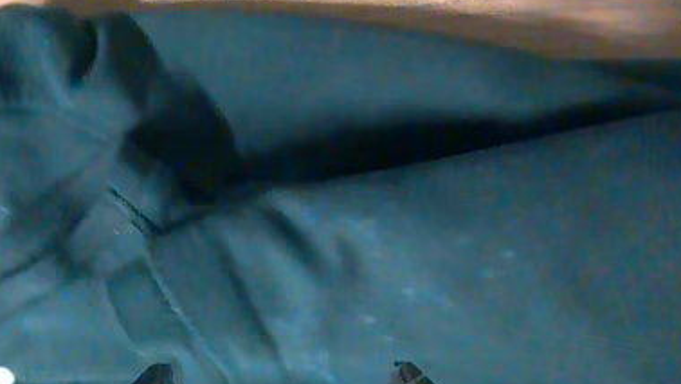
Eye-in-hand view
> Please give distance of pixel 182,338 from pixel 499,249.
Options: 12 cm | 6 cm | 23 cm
12 cm
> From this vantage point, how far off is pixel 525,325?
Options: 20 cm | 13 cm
20 cm
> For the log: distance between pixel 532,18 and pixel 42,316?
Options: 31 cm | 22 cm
22 cm
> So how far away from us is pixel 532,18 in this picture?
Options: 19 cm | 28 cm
19 cm
